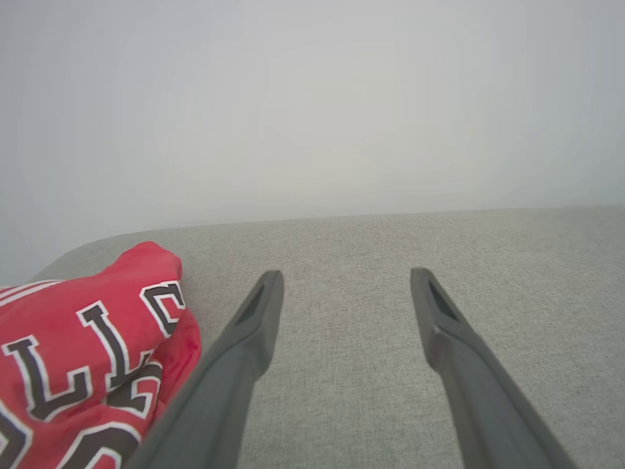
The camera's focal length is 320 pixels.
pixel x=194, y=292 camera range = 310 mm
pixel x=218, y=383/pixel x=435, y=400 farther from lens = pixel x=435, y=400
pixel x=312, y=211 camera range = 593 mm
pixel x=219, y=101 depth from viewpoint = 501 mm
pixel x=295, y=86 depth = 490 mm
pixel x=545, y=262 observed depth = 281 mm
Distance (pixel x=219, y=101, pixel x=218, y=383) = 508 mm
